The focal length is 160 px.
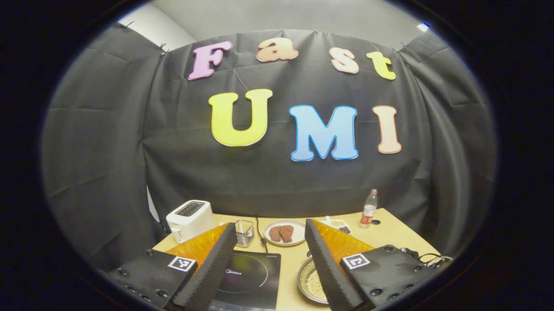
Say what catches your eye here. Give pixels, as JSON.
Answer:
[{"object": "induction cooktop", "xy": [246, 281]}]

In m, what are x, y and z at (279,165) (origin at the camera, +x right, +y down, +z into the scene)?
(0.012, 0.058, 0.814)

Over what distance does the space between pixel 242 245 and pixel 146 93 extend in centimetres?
126.6

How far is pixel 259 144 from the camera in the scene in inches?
31.82

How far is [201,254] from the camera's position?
0.077 m

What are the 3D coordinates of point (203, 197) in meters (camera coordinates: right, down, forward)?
(-0.458, 0.305, 0.854)

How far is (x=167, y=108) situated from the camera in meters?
0.797

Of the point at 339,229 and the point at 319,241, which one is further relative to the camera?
the point at 339,229

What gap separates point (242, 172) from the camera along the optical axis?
0.821 m

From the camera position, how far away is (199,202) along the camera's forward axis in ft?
2.215

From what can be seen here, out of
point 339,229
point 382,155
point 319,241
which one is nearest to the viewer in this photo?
point 319,241

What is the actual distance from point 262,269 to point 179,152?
841 millimetres

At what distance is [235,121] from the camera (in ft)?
2.673

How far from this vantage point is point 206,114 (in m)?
0.801

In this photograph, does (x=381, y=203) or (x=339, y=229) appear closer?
(x=339, y=229)

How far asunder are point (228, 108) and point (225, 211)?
716 millimetres

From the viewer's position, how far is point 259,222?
79.0 centimetres

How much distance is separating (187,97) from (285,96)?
0.631 m
